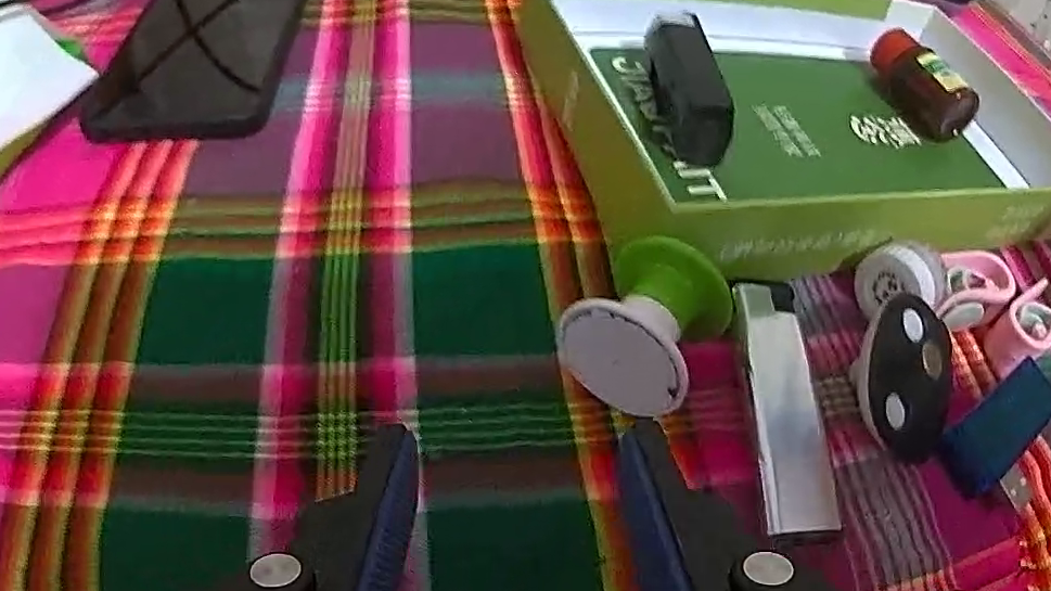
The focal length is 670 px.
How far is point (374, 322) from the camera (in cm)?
17.1
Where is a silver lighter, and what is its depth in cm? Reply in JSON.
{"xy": [786, 412], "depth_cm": 15.5}
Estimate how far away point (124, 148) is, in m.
0.205
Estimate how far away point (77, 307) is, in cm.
16.1
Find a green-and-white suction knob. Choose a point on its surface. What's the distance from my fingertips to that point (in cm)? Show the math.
Where the fingertips would meet: at (511, 443), depth ≈ 13.1 cm
Green-and-white suction knob: at (645, 325), depth ≈ 14.0 cm
Forward = object depth - fingertip depth = 14.0 - 13.1 = 0.9 cm
Right of the fingertips ≈ 2.9 cm
Down from the fingertips ≈ -2.3 cm
Total distance = √(forward² + right² + down²) = √(0.9² + 2.9² + (-2.3)²) = 3.8 cm
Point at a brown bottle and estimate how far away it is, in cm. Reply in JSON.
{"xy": [927, 81], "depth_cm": 25.1}
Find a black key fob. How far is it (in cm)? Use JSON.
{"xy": [906, 374], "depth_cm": 15.5}
